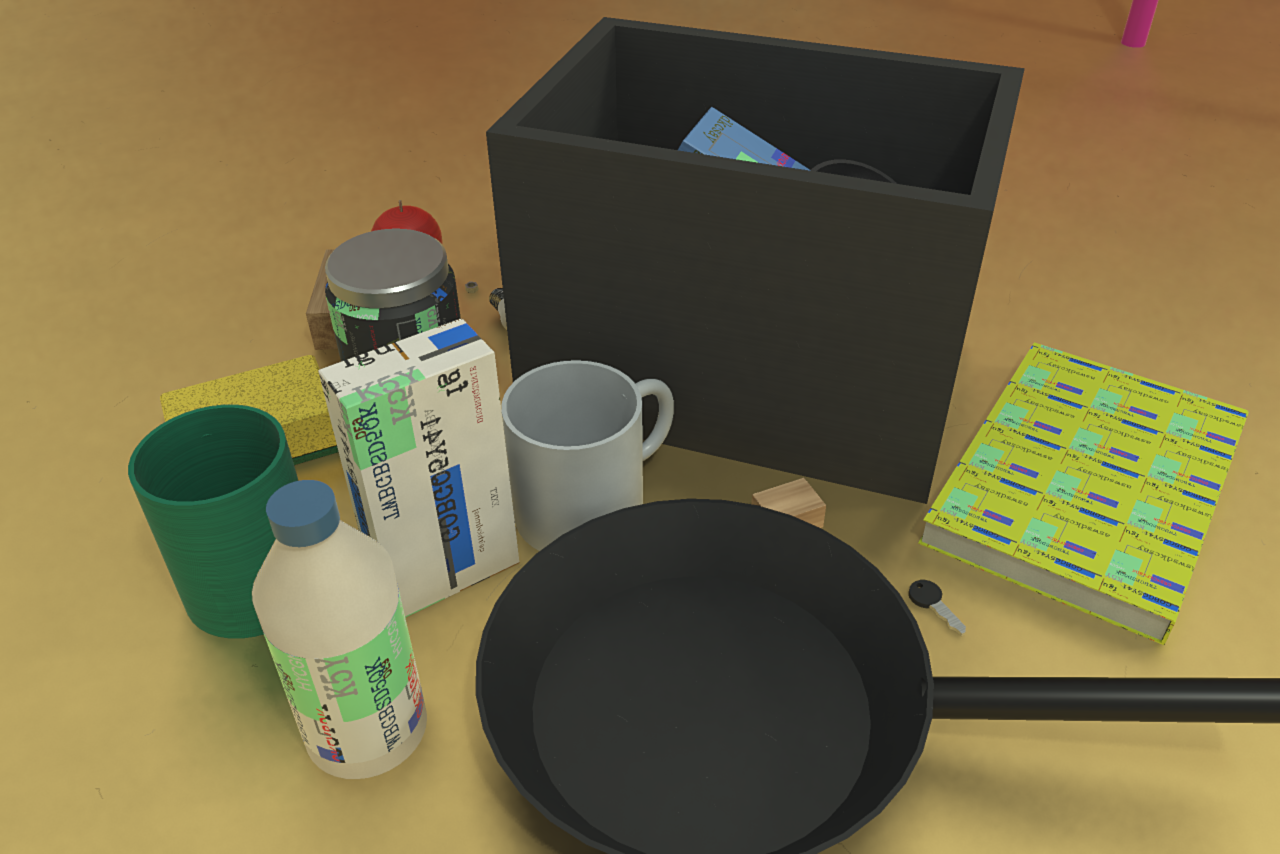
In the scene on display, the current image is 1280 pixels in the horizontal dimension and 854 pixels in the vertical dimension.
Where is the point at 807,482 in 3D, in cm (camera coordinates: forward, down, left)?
(71.6, 3.6, -11.0)

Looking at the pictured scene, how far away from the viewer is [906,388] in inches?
26.61

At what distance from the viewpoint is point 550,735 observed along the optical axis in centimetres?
59.1

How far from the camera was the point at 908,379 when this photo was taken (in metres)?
0.671

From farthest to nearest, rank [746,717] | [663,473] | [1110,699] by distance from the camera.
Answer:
[663,473] → [746,717] → [1110,699]

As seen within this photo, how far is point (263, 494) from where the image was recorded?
0.596 meters

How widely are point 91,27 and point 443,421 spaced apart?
1.121m

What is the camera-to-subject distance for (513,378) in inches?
30.95

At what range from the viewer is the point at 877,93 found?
0.758 metres

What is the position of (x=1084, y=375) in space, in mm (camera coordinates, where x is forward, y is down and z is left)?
(797, -38, -324)

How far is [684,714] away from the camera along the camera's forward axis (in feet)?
1.970

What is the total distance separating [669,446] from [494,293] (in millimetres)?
217

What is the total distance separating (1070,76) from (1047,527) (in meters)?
0.773

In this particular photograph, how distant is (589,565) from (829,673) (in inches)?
6.03

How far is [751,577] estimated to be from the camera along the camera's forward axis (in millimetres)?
670

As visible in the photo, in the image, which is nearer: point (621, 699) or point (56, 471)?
point (621, 699)

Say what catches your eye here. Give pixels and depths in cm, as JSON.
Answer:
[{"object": "book", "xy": [1090, 489], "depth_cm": 70.6}, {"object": "bottle", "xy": [338, 636], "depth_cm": 50.3}]

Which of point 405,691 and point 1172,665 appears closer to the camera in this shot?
point 405,691
